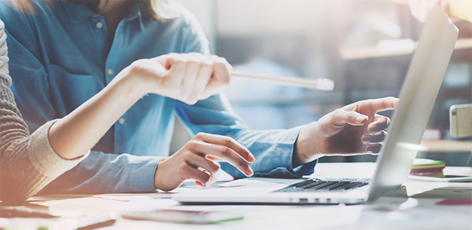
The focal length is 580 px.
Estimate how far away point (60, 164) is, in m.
0.703
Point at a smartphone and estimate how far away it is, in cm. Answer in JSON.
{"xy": [184, 216], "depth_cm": 55.4}
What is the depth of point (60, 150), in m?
0.695
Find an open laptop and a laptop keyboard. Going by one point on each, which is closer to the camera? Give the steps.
Open laptop: pixel (390, 152), depth: about 57.2 cm
Laptop keyboard: pixel (325, 185), depth: about 68.2 cm
Compare the depths: 57.2 < 68.2
Answer: open laptop
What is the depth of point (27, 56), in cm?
89.1
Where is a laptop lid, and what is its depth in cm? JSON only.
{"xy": [415, 103], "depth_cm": 61.3}
